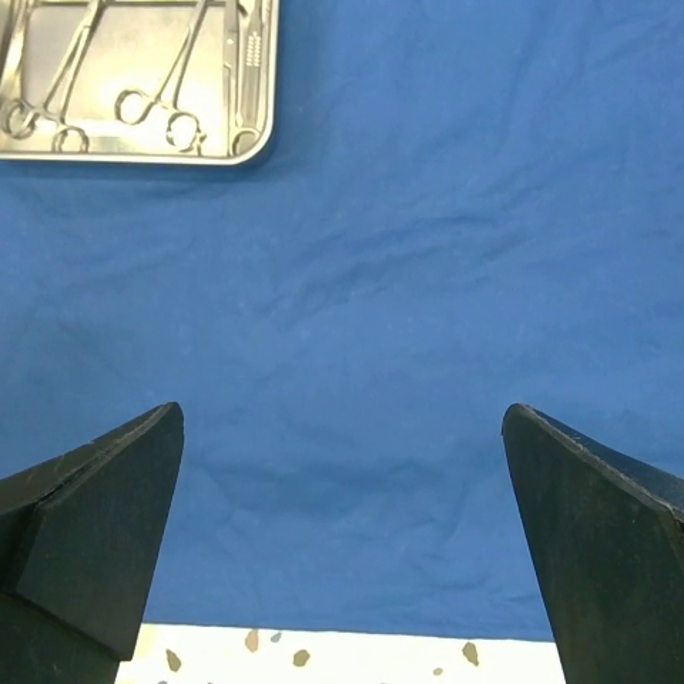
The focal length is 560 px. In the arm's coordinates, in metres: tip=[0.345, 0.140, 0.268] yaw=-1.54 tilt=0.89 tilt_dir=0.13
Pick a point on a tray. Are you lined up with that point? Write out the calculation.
Tray: pixel (40, 79)
Going straight down, the gripper lands at: (388, 377)
Gap right in the image ≈ -0.258 m
Gap up in the image ≈ 0.222 m
Image right, in the arm's axes = (cos(yaw), sin(yaw)) = (cos(-1.54), sin(-1.54)) = (0.031, -1.000)
Image up, in the arm's axes = (-sin(yaw), cos(yaw)) = (1.000, 0.031)
Move = gap right × image right + gap up × image up = -0.258 × (0.031, -1.000) + 0.222 × (1.000, 0.031) = (0.214, 0.265) m
Target = tip + move = (0.345, 0.140) + (0.214, 0.265) = (0.559, 0.405) m
Length of the move = √(0.214² + 0.265²) = 0.341 m
Lined up (within 0.02 m)? 0.341 ≥ 0.02, so no
